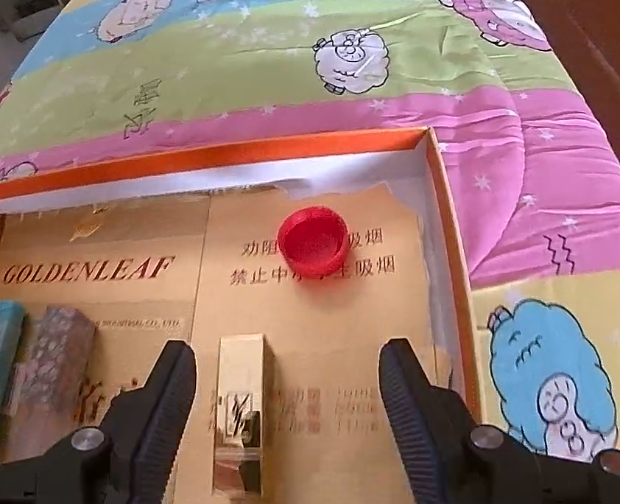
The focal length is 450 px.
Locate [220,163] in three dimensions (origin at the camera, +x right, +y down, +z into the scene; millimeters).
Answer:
(-43, -42, 212)

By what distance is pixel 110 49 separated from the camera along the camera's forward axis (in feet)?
1.135

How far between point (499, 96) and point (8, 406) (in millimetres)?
318

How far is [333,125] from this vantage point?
0.805 feet

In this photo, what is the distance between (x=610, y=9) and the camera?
0.505 metres

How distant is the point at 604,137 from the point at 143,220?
10.56 inches

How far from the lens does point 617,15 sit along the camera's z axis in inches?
19.44

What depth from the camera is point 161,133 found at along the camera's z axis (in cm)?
26.3

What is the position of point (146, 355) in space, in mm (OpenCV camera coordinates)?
(-72, 46, 187)

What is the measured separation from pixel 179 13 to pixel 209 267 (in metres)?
0.276

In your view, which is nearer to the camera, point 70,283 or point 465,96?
point 70,283

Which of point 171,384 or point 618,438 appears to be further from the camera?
point 618,438

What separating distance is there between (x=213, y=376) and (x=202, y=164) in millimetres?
100

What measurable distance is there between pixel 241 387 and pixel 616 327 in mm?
161

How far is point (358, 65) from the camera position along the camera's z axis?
272 millimetres

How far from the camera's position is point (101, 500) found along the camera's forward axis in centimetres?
6.5

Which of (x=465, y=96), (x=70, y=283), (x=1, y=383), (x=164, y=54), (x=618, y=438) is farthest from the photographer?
(x=164, y=54)

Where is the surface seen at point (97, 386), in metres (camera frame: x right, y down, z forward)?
(-0.095, 0.061, 0.181)

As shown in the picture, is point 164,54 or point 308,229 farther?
point 164,54

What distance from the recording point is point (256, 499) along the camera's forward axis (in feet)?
0.485

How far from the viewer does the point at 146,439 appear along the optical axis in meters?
0.079

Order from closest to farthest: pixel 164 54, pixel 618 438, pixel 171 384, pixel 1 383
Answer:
pixel 171 384
pixel 618 438
pixel 1 383
pixel 164 54

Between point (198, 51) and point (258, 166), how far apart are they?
0.159 meters
